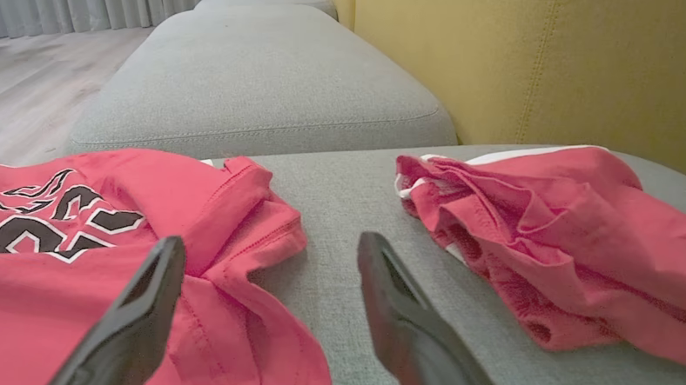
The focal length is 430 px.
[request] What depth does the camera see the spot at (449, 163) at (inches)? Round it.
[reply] 10
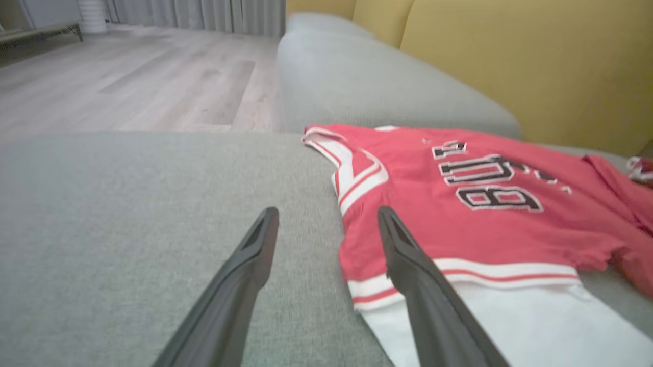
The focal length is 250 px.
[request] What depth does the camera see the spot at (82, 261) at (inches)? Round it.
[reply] 6
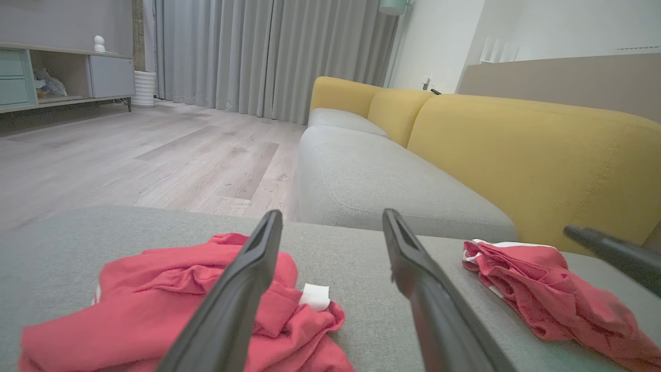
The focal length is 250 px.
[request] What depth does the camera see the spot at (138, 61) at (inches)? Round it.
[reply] 98
